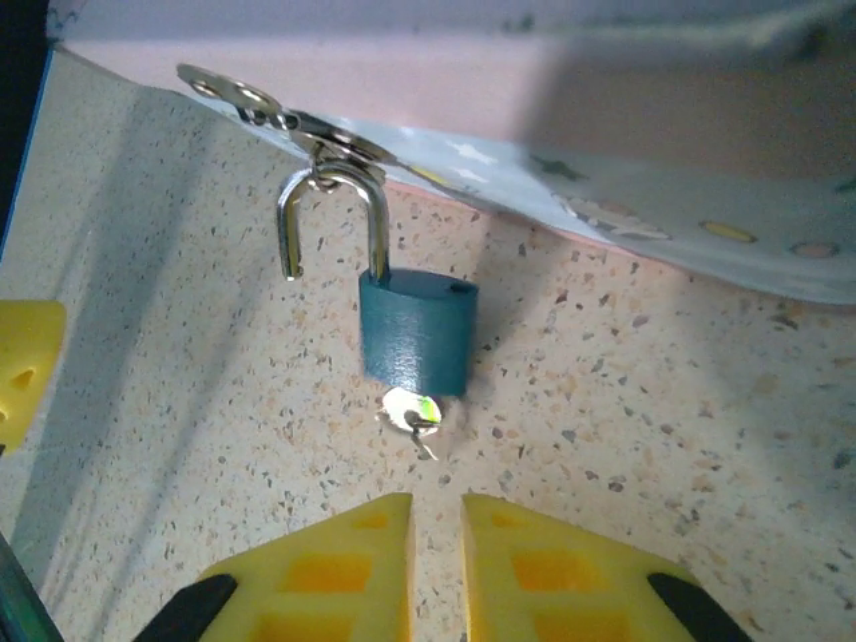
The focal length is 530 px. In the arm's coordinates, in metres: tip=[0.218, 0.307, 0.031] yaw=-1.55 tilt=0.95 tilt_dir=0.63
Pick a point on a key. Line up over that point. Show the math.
Key: at (415, 412)
Spot straight below the gripper: (503, 513)
Error right in the image ≈ -0.019 m
Error up in the image ≈ 0.021 m
Image right, in the arm's axes = (cos(yaw), sin(yaw)) = (cos(-1.55), sin(-1.55)) = (0.021, -1.000)
Image up, in the arm's axes = (-sin(yaw), cos(yaw)) = (1.000, 0.021)
Move = error right × image right + error up × image up = -0.019 × (0.021, -1.000) + 0.021 × (1.000, 0.021) = (0.021, 0.019) m
New position = tip + move = (0.218, 0.307) + (0.021, 0.019) = (0.239, 0.326) m
Distance to move = √(0.021² + 0.019²) = 0.028 m
Lined up before the move (within 0.02 m)? 0.028 ≥ 0.02, so no
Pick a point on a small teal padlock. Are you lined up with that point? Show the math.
Small teal padlock: at (417, 332)
Spot straight below the gripper: (503, 513)
Error right in the image ≈ -0.004 m
Error up in the image ≈ 0.035 m
Image right, in the arm's axes = (cos(yaw), sin(yaw)) = (cos(-1.55), sin(-1.55)) = (0.021, -1.000)
Image up, in the arm's axes = (-sin(yaw), cos(yaw)) = (1.000, 0.021)
Move = error right × image right + error up × image up = -0.004 × (0.021, -1.000) + 0.035 × (1.000, 0.021) = (0.035, 0.005) m
New position = tip + move = (0.218, 0.307) + (0.035, 0.005) = (0.253, 0.312) m
Distance to move = √(0.035² + 0.005²) = 0.035 m
Lined up (within 0.02 m)? 0.035 ≥ 0.02, so no
